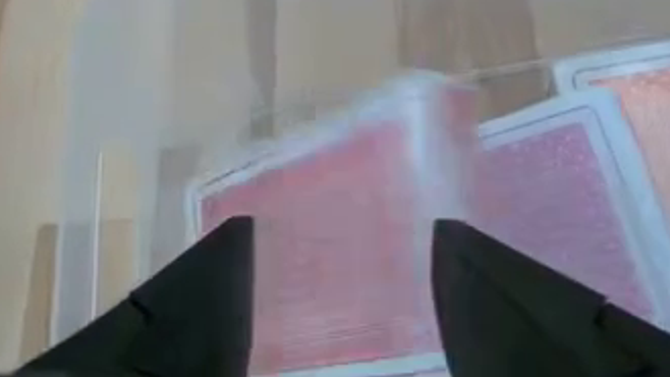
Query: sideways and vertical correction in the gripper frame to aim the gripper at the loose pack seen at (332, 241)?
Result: 0.2cm to the right, then 2.7cm down.
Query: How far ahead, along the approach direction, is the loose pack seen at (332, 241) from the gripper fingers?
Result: 4.7cm.
